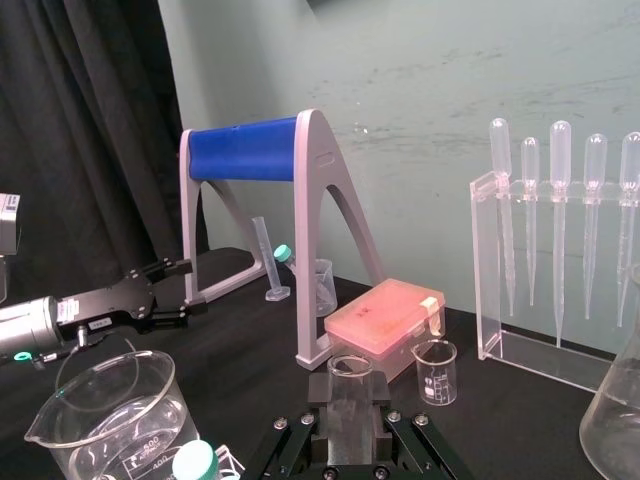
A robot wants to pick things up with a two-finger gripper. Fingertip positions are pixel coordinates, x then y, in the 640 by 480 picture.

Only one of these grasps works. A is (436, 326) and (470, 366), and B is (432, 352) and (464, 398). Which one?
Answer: B

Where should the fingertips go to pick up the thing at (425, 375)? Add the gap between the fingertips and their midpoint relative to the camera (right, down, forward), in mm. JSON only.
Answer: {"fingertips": [[404, 377], [470, 375]], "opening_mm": 61, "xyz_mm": [108, 124, 375]}

